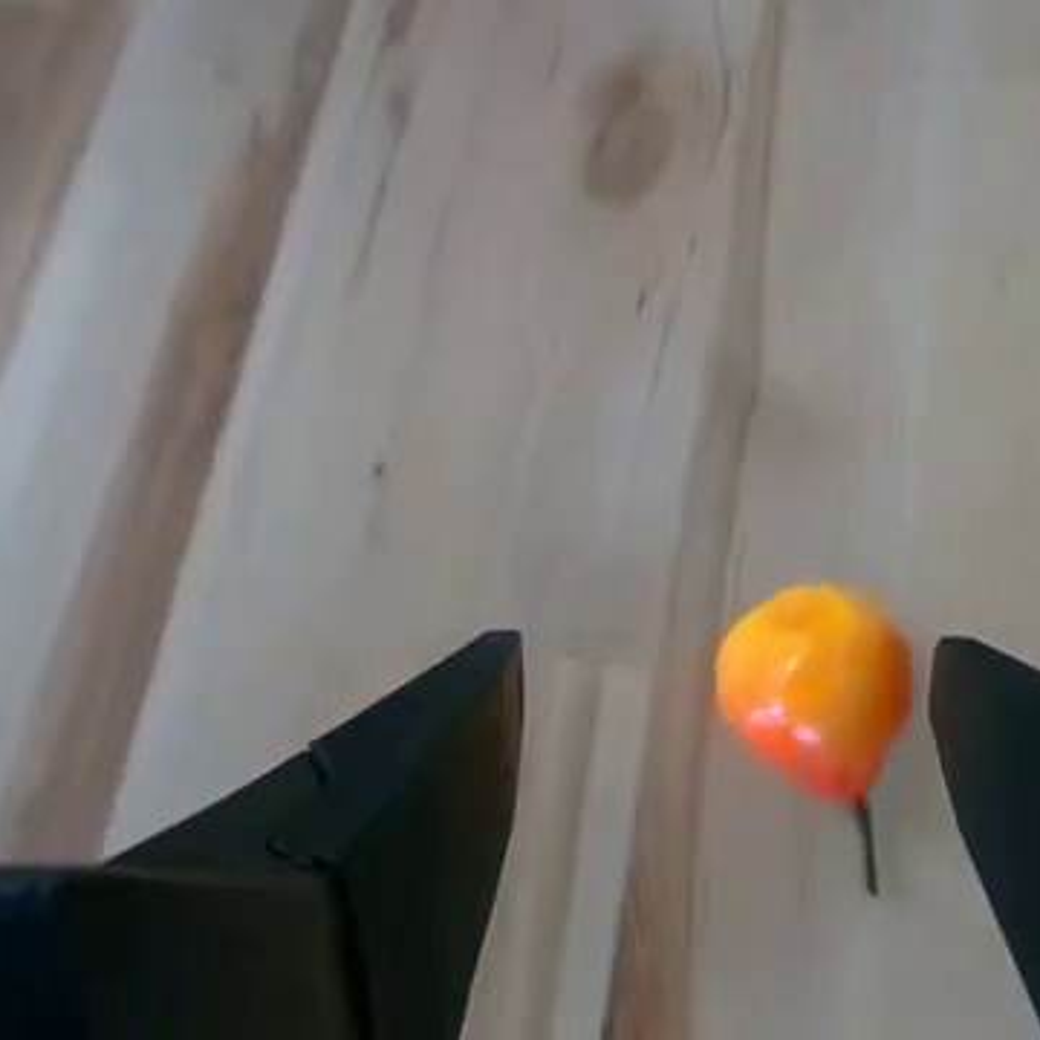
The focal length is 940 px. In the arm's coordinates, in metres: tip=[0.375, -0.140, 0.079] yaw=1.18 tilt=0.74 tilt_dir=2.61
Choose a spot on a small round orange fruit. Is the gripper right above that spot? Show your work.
Small round orange fruit: at (813, 674)
Where the gripper would land: (658, 763)
Gap right in the picture ≈ 0.020 m
Gap up in the picture ≈ 0.010 m
Picture right, in the arm's axes = (cos(yaw), sin(yaw)) = (cos(1.18), sin(1.18)) = (0.381, 0.925)
Picture up, in the arm's axes = (-sin(yaw), cos(yaw)) = (-0.925, 0.381)
Move = gap right × picture right + gap up × picture up = 0.020 × (0.381, 0.925) + 0.010 × (-0.925, 0.381) = (-0.002, 0.022) m
Target = tip + move = (0.375, -0.140) + (-0.002, 0.022) = (0.373, -0.118) m
Distance to move = √((-0.002)² + 0.022²) = 0.022 m
Lined up (within 0.02 m)? 0.022 ≥ 0.02, so no
